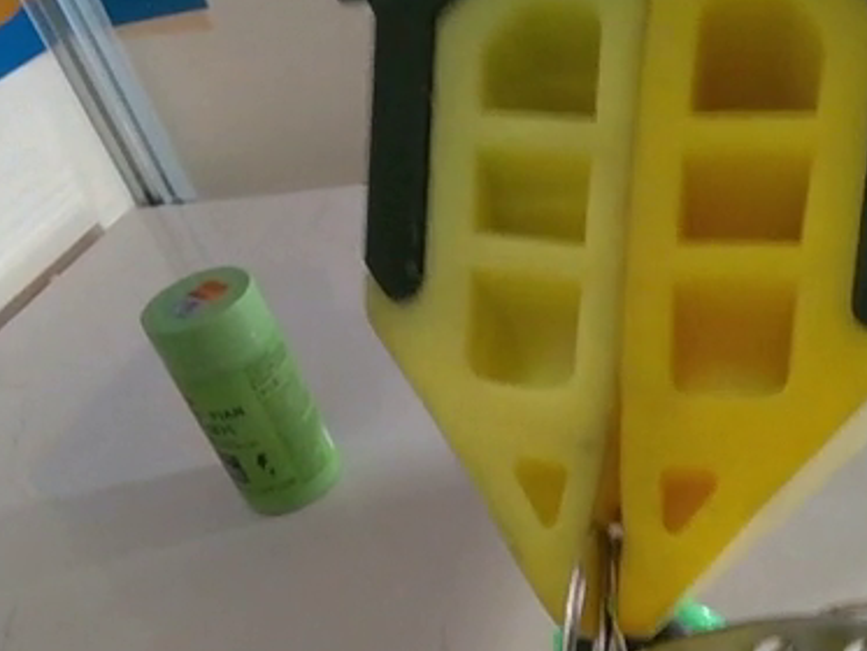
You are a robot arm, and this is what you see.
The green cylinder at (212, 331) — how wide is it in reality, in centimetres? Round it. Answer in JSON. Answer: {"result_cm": 5}
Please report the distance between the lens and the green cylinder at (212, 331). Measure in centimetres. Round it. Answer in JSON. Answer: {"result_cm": 37}
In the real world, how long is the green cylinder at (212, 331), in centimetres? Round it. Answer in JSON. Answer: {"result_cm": 11}
